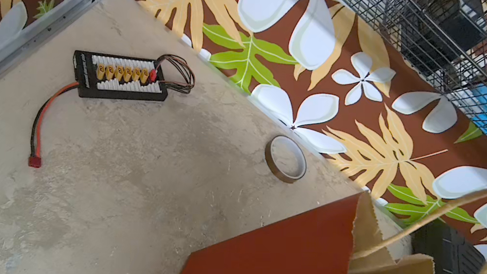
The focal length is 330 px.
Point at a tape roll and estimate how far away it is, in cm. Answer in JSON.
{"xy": [281, 141], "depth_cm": 63.8}
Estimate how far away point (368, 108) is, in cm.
61.1
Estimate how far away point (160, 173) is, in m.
0.489
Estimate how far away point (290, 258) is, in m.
0.265
